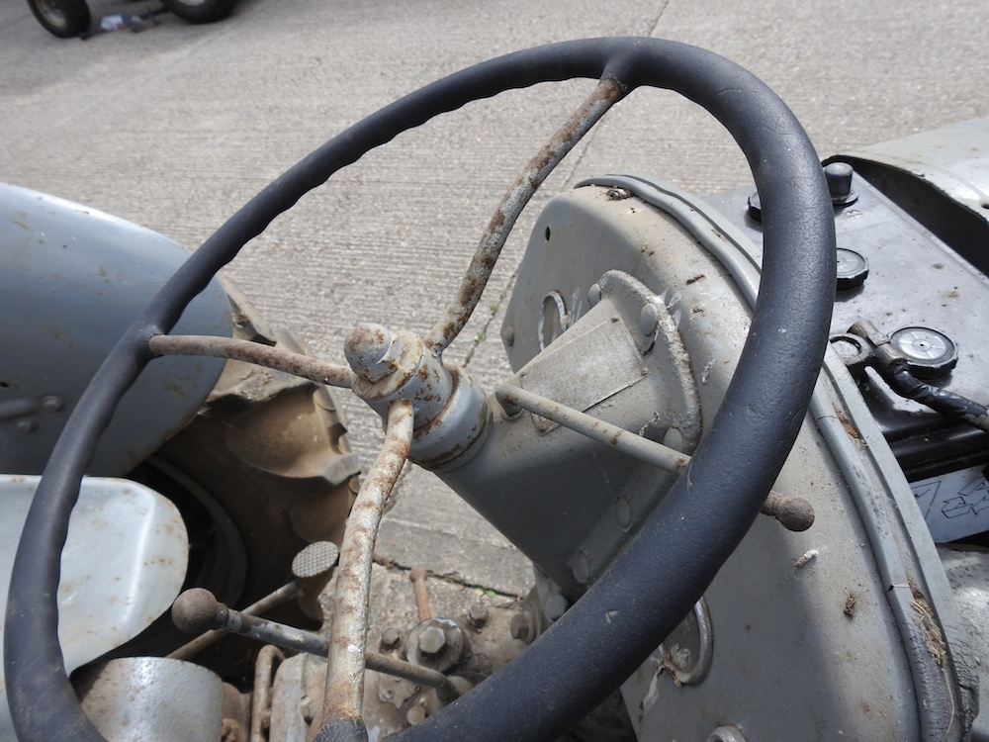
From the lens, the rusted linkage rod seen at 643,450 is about four hundred eighty-six millimetres away.
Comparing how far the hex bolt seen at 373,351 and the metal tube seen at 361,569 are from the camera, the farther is the hex bolt.
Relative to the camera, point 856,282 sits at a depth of seven hundred forty-two millimetres.
